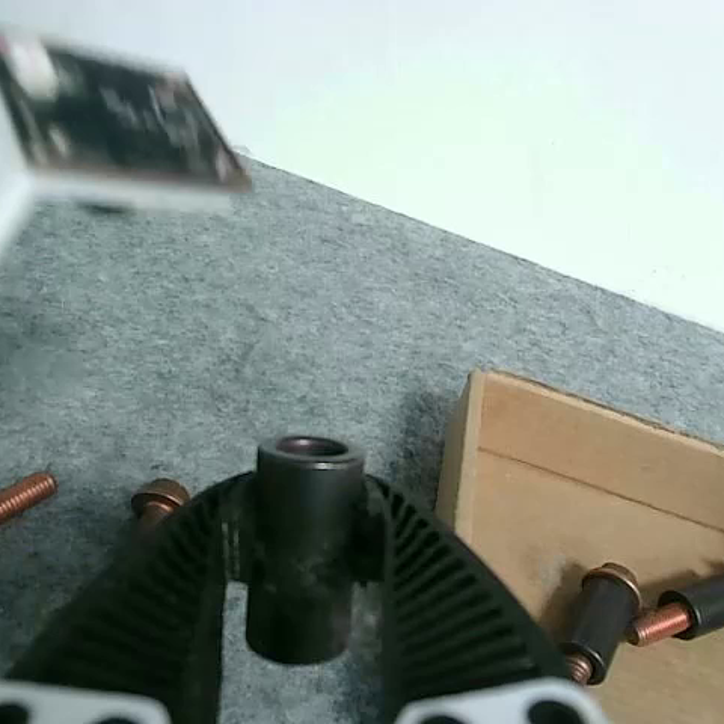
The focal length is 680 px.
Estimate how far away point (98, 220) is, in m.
0.364
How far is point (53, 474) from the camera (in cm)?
23.7
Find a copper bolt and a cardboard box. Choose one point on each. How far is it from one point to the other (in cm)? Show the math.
Copper bolt: at (162, 496), depth ≈ 22.6 cm
Cardboard box: at (560, 486), depth ≈ 29.3 cm
Gap in the image plane ≈ 15.4 cm
Depth gap = 29.3 - 22.6 = 6.7 cm
Distance = sqrt(gap in the image plane^2 + depth gap^2) = sqrt(15.4^2 + 6.7^2) = 16.8 cm
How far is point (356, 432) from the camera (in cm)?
29.0
